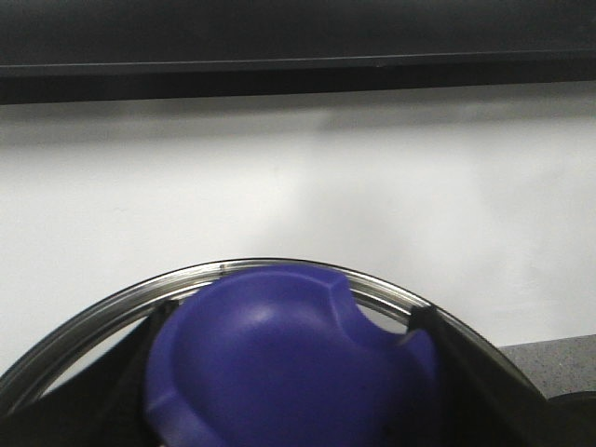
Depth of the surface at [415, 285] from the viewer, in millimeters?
Approximately 461 mm
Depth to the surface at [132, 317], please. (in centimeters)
Approximately 15.7 cm
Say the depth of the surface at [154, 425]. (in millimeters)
Approximately 82 mm
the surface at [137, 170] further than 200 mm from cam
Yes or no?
Yes
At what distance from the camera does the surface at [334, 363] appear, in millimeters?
Approximately 104 mm
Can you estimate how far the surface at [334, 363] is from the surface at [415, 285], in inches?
Approximately 14.8 in
